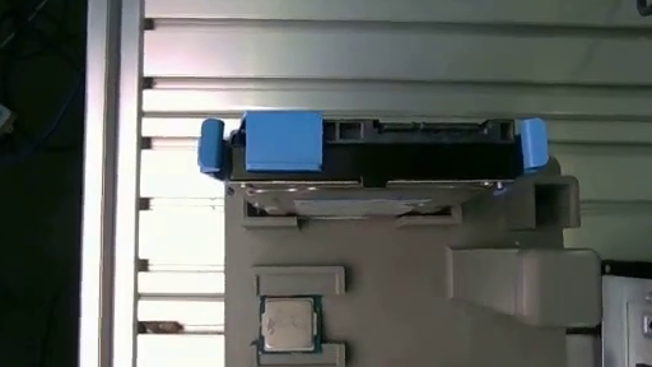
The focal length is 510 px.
> Based on this photo, what's the distance between the grey holder block at pixel (271,279) and the processor chip at pixel (288,317) in cm?
around 2.6 cm
> How wide is the processor chip at pixel (288,317), so I know how far to open the claw in cm?
around 3.3 cm
